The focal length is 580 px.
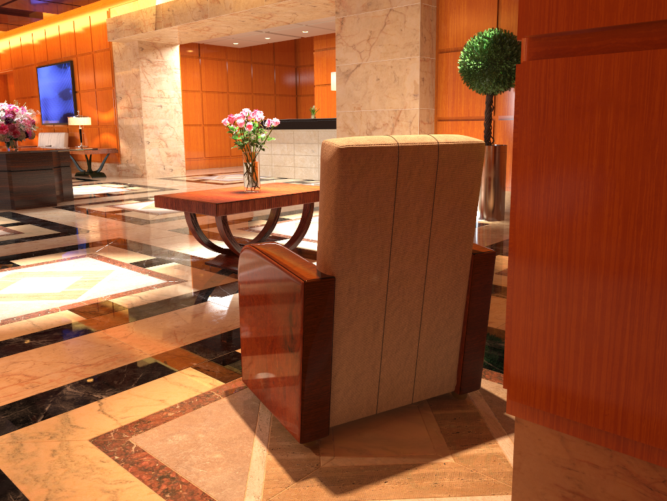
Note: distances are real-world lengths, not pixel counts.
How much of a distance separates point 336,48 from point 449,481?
264 inches

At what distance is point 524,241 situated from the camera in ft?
4.10

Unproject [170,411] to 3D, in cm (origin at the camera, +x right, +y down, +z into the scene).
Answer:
(-58, 66, 206)

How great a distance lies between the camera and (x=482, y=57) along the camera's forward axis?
5.68 metres

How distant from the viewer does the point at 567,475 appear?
1296 millimetres

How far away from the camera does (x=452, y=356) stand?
6.59 feet

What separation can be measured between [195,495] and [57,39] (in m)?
14.6

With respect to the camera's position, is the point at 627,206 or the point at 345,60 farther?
the point at 345,60

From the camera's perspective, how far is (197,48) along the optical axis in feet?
45.3

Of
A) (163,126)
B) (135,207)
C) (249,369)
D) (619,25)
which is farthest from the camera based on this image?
(163,126)

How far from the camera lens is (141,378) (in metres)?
2.34

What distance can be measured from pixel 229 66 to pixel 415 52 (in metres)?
8.76

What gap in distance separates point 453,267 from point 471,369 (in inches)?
16.6

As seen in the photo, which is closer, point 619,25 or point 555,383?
point 619,25

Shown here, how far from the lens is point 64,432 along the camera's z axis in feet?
6.31

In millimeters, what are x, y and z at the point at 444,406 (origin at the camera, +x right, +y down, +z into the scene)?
(399, 642, 2076)

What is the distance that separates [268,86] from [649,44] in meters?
15.1

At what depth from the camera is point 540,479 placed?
1.34 meters

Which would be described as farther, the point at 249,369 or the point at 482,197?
the point at 482,197

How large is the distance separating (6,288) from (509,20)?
18.0 ft

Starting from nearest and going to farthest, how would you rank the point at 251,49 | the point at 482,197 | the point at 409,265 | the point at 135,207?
the point at 409,265 → the point at 482,197 → the point at 135,207 → the point at 251,49

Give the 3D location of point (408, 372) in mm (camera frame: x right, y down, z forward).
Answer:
(251, 485, 1928)

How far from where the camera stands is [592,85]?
3.65ft
